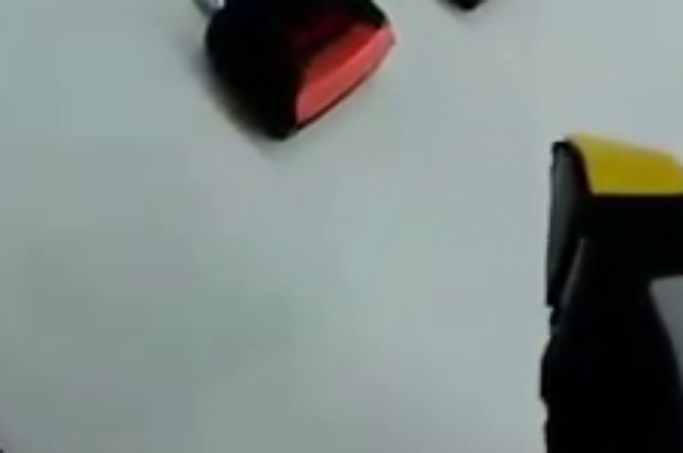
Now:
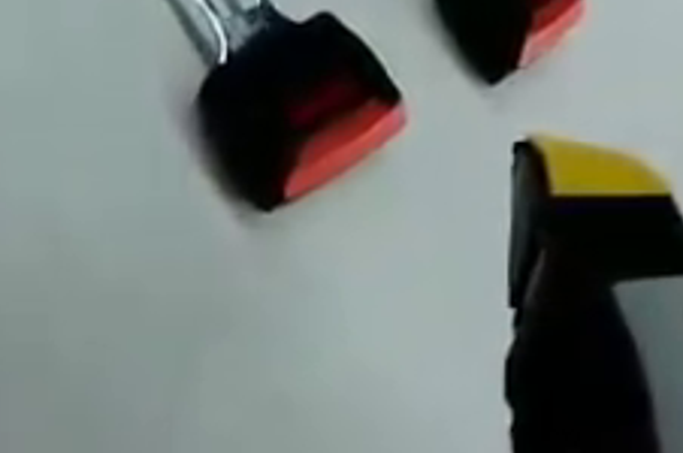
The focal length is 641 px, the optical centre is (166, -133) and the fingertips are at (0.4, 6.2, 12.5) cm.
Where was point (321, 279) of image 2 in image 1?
[335, 194]
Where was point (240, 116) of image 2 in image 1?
[244, 54]
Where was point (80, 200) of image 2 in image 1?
[107, 145]
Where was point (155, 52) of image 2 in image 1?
[157, 9]
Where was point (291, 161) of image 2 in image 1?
[298, 83]
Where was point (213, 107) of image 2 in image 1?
[218, 48]
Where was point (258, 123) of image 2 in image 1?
[261, 60]
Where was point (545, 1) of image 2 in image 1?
out of view
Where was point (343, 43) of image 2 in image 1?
out of view
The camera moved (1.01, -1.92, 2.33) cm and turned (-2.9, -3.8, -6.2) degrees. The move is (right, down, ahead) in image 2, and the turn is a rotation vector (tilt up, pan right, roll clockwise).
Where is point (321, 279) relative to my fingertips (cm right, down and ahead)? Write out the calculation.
Match in image 1: (335, 194)
Lens distortion: too large to triangulate
Depth by eye ≈ 15.5 cm
Right of the camera ≈ 4.5 cm
Down from the camera ≈ 12.0 cm
Offset = (right, down, depth) - fingertips = (4.5, 12.0, 15.5) - (0.4, 6.2, 12.5) = (4.1, 5.8, 3.0) cm
Between the fingers? no
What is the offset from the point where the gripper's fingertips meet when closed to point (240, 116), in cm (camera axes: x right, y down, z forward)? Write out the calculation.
Match in image 1: (244, 54)
Lens distortion: too large to triangulate
Depth by eye ≈ 16.6 cm
Right of the camera ≈ 2.0 cm
Down from the camera ≈ 6.9 cm
Offset = (right, down, depth) - fingertips = (2.0, 6.9, 16.6) - (0.4, 6.2, 12.5) = (1.6, 0.7, 4.1) cm
Between the fingers? no
